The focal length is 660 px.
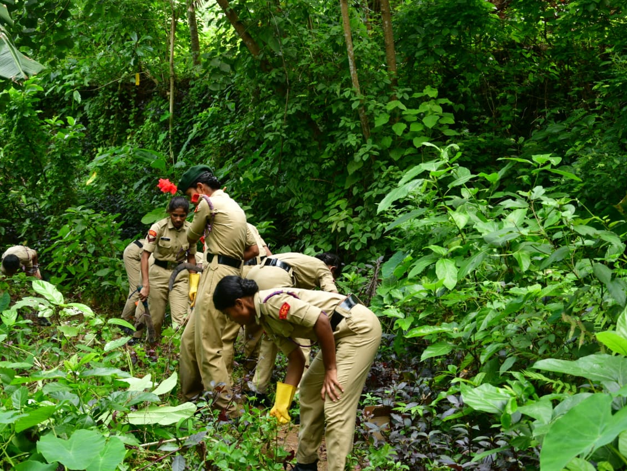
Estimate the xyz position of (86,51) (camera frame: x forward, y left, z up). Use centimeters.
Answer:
(1382, 476, 386)

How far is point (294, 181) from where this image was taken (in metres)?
9.56

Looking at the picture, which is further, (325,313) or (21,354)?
(21,354)

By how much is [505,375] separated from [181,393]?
10.3 feet

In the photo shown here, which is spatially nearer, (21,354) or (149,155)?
(21,354)

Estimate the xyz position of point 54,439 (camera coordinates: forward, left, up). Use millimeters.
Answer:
(3214, 1266, -997)

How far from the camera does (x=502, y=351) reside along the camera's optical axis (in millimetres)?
4095

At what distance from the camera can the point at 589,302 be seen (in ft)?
12.0

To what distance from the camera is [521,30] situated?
9.28m

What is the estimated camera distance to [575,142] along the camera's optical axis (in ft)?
24.6

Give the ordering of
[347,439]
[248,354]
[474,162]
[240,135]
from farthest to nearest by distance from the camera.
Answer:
[240,135]
[474,162]
[248,354]
[347,439]

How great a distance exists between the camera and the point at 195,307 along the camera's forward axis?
576cm

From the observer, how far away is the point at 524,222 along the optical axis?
14.5ft

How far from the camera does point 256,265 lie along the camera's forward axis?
6.40 meters

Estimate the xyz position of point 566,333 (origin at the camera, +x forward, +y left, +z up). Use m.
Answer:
(3.83, -1.48, -0.57)

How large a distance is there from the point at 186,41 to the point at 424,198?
1164 cm

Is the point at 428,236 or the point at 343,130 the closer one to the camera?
the point at 428,236

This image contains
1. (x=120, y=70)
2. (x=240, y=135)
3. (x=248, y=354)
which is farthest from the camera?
(x=120, y=70)

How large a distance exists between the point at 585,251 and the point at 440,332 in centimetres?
111

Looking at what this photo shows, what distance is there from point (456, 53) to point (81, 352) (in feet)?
21.5

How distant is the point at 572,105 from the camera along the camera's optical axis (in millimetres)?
8969

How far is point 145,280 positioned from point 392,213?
3.37 metres

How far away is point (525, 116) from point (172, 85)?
6.72 metres
